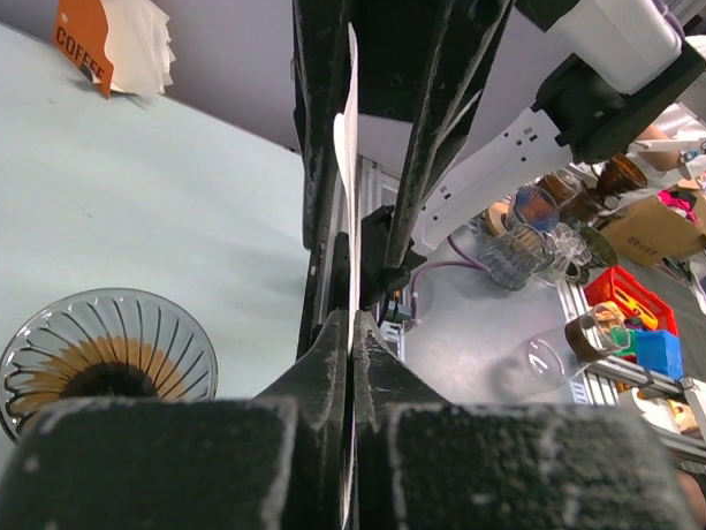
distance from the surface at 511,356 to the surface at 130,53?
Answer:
About 0.722 metres
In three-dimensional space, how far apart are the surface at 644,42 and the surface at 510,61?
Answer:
About 0.390 metres
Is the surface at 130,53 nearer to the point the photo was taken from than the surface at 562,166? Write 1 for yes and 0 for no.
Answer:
0
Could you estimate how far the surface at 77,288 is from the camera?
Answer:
About 0.464 metres
